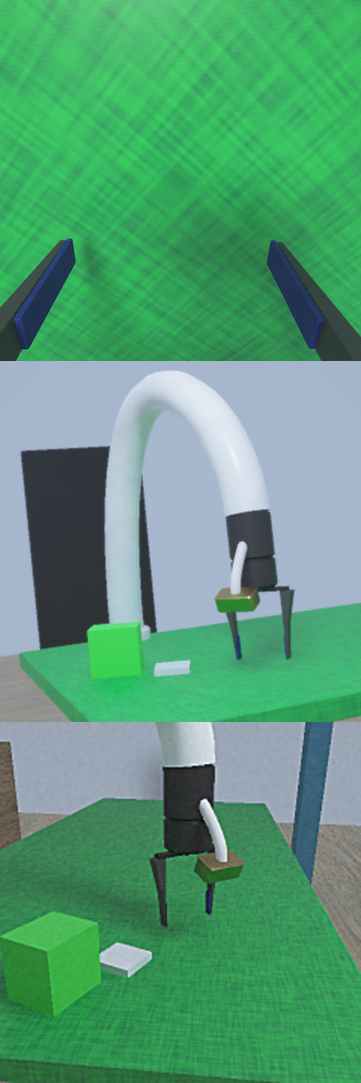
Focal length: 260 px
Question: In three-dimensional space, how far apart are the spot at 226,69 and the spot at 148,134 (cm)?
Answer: 3.4 centimetres.

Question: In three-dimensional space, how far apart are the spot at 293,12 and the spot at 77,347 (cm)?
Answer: 17.0 centimetres.

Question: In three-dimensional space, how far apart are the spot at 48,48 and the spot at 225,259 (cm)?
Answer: 10.2 centimetres.

